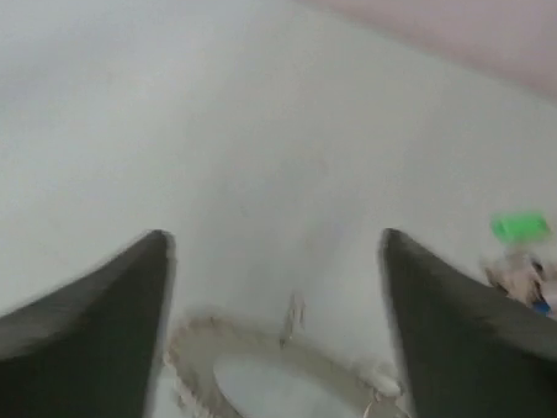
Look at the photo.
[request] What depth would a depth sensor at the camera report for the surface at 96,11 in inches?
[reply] 23.6 in
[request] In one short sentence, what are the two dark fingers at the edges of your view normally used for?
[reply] They are normally used for grasping and picking up objects.
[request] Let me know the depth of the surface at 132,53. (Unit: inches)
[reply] 22.2 in
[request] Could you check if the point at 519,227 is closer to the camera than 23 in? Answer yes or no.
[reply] yes
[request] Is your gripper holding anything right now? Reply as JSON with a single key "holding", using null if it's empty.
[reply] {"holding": null}
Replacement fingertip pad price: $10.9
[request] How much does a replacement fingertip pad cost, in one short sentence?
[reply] A replacement fingertip pad costs $10.9.
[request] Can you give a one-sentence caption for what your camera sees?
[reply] A blurry view of a pale surface, with two dark gripper fingers reaching in from the lower corners.
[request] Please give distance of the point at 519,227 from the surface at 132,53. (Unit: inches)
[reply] 16.7 in
